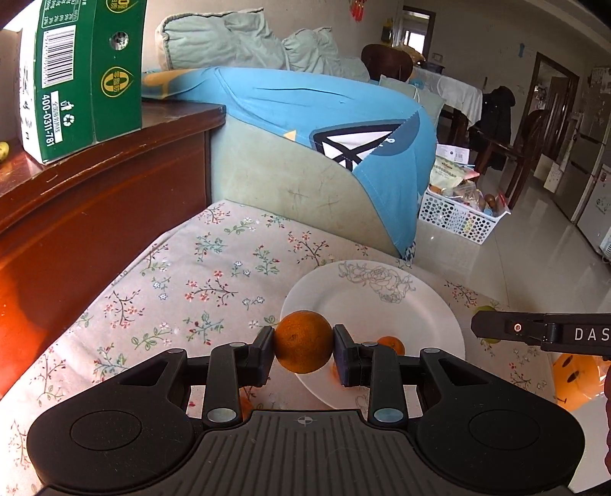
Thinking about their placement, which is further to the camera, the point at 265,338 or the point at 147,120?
the point at 147,120

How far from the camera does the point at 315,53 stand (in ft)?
2.820

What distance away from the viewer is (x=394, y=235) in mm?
375

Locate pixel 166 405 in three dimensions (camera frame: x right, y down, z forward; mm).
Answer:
(-35, 36, 59)

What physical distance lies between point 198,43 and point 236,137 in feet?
1.053

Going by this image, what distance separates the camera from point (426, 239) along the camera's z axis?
115.5 centimetres

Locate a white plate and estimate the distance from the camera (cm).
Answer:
(367, 301), 32.2 cm

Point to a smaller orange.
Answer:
[391,344]

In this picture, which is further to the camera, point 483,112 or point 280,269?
point 483,112

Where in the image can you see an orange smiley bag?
(573, 378)

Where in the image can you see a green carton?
[88,73]

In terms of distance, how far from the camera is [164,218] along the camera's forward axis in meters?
0.360

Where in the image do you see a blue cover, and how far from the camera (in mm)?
(306,107), 323 mm

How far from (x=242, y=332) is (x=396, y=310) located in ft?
0.576

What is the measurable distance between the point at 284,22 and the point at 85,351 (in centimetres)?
123.6

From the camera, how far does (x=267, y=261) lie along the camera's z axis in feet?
1.169

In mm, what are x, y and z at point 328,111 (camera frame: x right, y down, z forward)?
(28, -187, 316)

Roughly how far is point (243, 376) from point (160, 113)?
36.6cm

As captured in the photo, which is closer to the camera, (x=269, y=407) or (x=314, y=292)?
(x=269, y=407)

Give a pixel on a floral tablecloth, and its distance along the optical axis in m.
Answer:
(183, 290), 0.304 m

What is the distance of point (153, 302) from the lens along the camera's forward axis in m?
0.284

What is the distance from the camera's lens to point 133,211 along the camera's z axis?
0.298 meters

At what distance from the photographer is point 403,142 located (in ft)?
0.995
